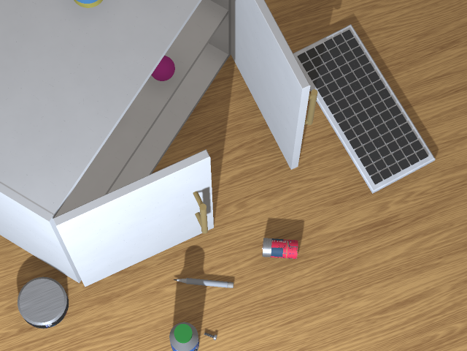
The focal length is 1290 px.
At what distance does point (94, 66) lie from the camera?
1961mm

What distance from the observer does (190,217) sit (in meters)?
2.158

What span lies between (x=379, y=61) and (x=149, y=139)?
0.450 metres

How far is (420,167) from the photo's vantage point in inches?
91.29

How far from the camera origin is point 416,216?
2.295 m

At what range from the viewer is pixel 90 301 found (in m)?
2.246

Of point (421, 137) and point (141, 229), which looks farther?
point (421, 137)

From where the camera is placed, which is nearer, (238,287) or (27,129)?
(27,129)

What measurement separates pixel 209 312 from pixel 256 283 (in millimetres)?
98

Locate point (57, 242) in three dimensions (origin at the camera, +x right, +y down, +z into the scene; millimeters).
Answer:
(-274, 104, 2007)

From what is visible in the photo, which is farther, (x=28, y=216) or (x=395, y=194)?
(x=395, y=194)

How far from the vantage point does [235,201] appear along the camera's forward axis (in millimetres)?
2303

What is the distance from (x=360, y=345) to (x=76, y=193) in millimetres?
557

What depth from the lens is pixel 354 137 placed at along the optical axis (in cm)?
232.6

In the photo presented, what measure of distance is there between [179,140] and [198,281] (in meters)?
0.269

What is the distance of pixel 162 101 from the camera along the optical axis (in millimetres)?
2146

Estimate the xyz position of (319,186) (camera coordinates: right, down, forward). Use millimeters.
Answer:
(155, 19, 2312)
